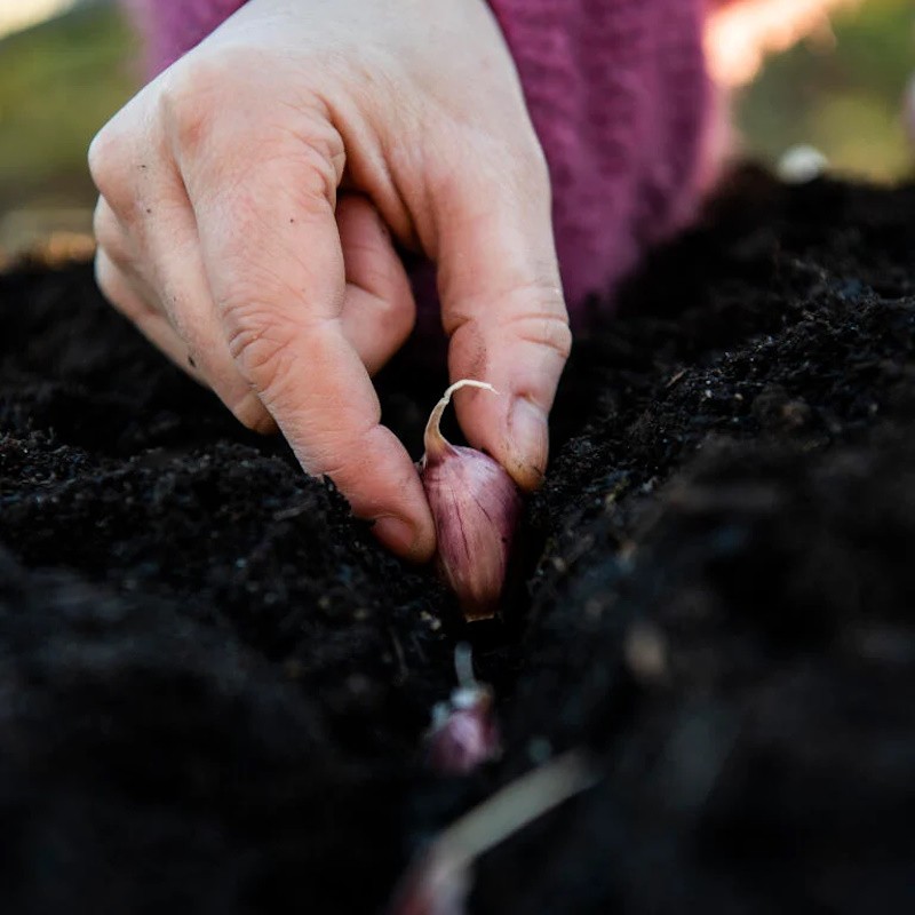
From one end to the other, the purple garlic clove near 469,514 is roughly 0.040 meters.
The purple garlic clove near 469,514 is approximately 0.015 meters in width.
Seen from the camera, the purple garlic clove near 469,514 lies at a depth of 0.270 meters.
